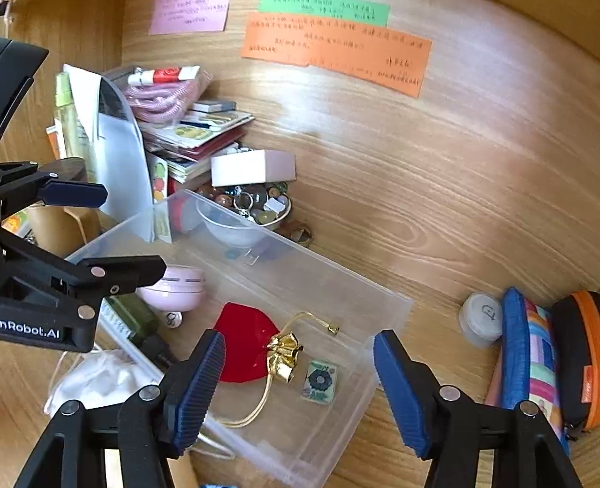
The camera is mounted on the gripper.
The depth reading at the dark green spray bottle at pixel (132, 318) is 20.0cm.
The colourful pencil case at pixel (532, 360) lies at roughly 19.2cm from the camera.
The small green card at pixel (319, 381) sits 21.3cm from the camera.
